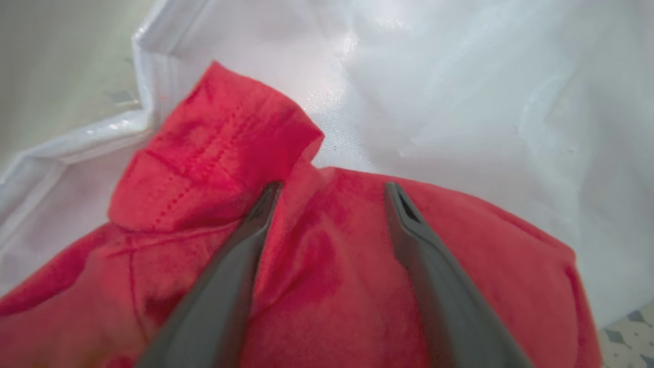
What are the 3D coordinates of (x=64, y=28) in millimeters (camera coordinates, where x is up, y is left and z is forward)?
(105, 187, 162)

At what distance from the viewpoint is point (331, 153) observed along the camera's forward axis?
0.123m

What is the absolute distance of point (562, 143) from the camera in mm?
109

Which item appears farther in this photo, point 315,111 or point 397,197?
point 315,111

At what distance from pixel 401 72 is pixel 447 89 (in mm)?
23

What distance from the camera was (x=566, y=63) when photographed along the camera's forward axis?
10.6 cm

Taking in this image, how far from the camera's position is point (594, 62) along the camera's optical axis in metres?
0.103

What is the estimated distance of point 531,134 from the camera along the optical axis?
0.112 m

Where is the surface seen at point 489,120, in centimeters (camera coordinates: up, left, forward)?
(2.6, -7.5, 11.4)

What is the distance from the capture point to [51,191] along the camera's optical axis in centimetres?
18.1

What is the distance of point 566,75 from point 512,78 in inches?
0.90

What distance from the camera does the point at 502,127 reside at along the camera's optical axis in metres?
0.113

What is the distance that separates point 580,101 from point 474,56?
0.165 ft

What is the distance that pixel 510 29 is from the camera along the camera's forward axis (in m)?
0.108

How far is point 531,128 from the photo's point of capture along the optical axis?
11.1cm

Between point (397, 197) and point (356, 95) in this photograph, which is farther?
point (356, 95)

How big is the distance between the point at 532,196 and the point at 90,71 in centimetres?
27.5

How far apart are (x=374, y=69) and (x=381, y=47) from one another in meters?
0.010

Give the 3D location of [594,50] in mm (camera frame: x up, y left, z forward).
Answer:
(56, -117, 102)

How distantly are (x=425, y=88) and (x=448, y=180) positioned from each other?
0.151 feet
